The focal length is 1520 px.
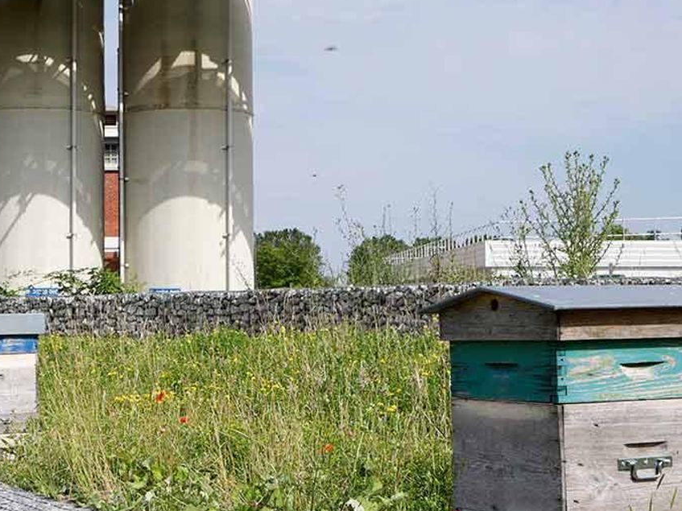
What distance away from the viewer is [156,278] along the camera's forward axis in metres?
25.8

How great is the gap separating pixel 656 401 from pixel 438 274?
15682 mm

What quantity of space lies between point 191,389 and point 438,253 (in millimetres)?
12472

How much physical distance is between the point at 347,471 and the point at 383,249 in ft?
52.5

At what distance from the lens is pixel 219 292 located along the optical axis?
72.7 ft

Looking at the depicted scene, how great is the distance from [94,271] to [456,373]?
20412 mm

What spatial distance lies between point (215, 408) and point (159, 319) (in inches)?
451

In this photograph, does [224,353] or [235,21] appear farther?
[235,21]

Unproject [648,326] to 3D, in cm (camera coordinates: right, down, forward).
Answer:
(92, 21, 474)

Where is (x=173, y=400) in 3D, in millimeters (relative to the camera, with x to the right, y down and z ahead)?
(-1118, 965, 10124)

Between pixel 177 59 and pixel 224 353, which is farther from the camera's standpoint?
pixel 177 59

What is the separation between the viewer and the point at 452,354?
5005 mm

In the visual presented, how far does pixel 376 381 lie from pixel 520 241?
8368 millimetres

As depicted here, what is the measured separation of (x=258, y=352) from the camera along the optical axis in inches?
536

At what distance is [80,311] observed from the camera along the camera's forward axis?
21045 millimetres

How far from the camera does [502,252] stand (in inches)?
1162

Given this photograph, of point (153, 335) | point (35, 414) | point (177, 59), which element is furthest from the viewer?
point (177, 59)

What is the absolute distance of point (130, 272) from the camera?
26290 millimetres

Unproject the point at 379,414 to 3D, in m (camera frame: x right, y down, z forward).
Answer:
(0.21, 0.89, 8.73)

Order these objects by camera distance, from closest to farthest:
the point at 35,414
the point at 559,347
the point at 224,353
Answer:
the point at 559,347 < the point at 35,414 < the point at 224,353

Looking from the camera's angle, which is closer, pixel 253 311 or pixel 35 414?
pixel 35 414

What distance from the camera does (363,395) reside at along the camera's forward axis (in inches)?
391

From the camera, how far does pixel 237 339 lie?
629 inches
